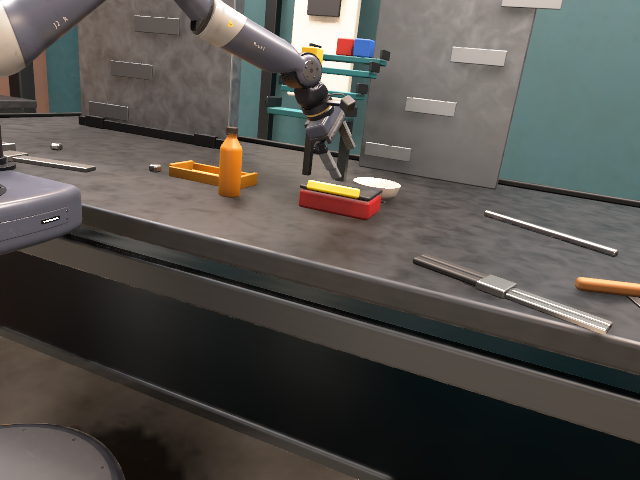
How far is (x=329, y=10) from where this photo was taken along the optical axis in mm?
4154

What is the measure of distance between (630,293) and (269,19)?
4.443 metres

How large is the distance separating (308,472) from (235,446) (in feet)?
0.833

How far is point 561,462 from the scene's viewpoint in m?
1.161

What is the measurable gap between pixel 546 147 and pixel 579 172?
33.8 centimetres

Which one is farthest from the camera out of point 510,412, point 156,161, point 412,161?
point 412,161

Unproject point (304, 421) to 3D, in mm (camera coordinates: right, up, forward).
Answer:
(-39, -454, 1202)

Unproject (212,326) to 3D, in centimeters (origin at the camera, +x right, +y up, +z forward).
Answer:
(-35.8, -28.8, 159.9)

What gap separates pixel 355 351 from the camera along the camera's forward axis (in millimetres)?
982

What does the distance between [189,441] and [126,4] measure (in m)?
1.680

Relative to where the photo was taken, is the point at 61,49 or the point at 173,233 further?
the point at 61,49

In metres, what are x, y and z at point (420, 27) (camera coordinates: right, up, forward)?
(0.350, 0.740, 1.673)

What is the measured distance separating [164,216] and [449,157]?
112.1 centimetres

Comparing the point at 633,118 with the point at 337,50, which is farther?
the point at 633,118

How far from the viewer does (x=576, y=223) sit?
134.2cm

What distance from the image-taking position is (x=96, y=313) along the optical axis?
1598mm

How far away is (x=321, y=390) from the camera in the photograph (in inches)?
52.38

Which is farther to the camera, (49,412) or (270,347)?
(49,412)

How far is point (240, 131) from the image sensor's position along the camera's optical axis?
5140 millimetres

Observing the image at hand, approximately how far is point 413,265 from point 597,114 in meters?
3.789

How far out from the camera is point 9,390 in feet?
5.570

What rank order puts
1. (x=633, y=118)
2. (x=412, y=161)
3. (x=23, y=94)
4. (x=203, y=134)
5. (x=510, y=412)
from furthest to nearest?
(x=23, y=94) → (x=633, y=118) → (x=203, y=134) → (x=412, y=161) → (x=510, y=412)

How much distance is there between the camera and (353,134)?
467.6 centimetres
